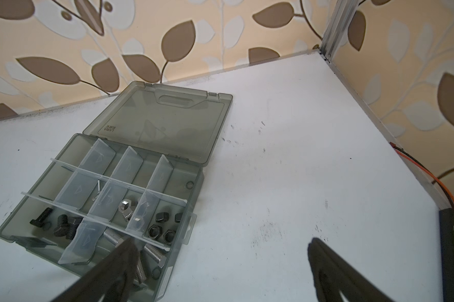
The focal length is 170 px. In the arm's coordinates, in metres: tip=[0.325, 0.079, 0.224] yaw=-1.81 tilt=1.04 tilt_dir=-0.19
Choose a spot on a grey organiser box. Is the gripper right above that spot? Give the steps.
Grey organiser box: at (142, 151)
Spot straight below the gripper: (234, 261)
Offset right in the image: about -0.174 m
Offset up in the image: about 0.178 m
Image right, in the arm's axes = (cos(yaw), sin(yaw)) = (cos(-1.81), sin(-1.81)) = (-0.237, -0.972)
Image up, in the arm's axes = (-sin(yaw), cos(yaw)) = (0.972, -0.237)
Move = offset right * image right + offset up * image up = -0.174 * (-0.237, -0.972) + 0.178 * (0.972, -0.237) = (0.214, 0.127) m
Target = tip + move = (0.325, 0.079) + (0.214, 0.127) = (0.539, 0.206) m
Distance to move = sqrt(0.214^2 + 0.127^2) = 0.249 m
Lined up (within 0.02 m)? 0.249 >= 0.02, so no
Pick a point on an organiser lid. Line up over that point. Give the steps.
Organiser lid: at (168, 120)
Spot straight below the gripper: (234, 261)
Offset right in the image: about -0.148 m
Offset up in the image: about 0.279 m
Image right, in the arm's axes = (cos(yaw), sin(yaw)) = (cos(-1.81), sin(-1.81)) = (-0.237, -0.972)
Image up, in the arm's axes = (-sin(yaw), cos(yaw)) = (0.972, -0.237)
Move = offset right * image right + offset up * image up = -0.148 * (-0.237, -0.972) + 0.279 * (0.972, -0.237) = (0.306, 0.078) m
Target = tip + move = (0.325, 0.079) + (0.306, 0.078) = (0.631, 0.157) m
Distance to move = sqrt(0.306^2 + 0.078^2) = 0.316 m
Lined up to begin with (within 0.02 m)? 0.316 >= 0.02, so no
